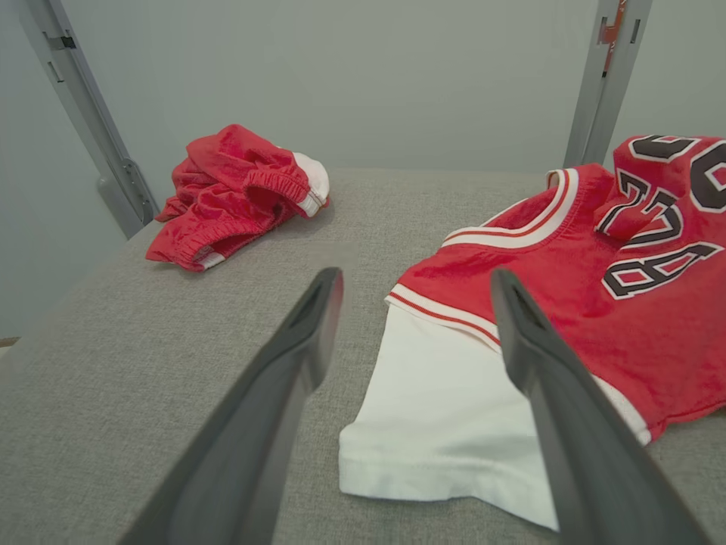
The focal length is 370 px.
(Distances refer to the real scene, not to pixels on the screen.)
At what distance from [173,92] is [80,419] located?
730mm

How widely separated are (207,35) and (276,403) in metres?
0.801

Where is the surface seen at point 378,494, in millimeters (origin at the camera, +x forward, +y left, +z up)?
(163, -7, -97)

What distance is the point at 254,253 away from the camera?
0.325m

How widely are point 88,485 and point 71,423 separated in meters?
0.045

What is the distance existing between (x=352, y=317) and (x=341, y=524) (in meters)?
0.118

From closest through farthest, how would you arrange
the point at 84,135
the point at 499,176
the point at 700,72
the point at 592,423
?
the point at 592,423 → the point at 499,176 → the point at 700,72 → the point at 84,135

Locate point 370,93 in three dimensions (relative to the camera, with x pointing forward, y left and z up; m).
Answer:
(0.673, -0.013, 0.331)

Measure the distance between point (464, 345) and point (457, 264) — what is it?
65 mm

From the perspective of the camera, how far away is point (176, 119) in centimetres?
80.0

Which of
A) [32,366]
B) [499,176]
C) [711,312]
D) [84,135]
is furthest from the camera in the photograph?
[84,135]

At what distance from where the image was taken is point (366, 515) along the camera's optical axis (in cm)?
17.0

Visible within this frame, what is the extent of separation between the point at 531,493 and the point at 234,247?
277mm

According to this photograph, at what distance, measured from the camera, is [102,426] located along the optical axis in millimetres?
222

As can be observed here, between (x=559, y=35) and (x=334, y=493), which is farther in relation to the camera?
(x=559, y=35)

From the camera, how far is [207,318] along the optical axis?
27.4 centimetres

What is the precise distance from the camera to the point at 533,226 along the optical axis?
0.902ft

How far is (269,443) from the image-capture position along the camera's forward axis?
66 mm

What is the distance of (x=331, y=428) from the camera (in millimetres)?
200

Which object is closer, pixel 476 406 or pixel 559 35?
pixel 476 406

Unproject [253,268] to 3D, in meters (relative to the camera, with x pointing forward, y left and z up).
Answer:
(0.309, 0.087, 0.004)

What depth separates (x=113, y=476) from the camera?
0.659ft

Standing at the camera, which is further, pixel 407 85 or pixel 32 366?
pixel 407 85
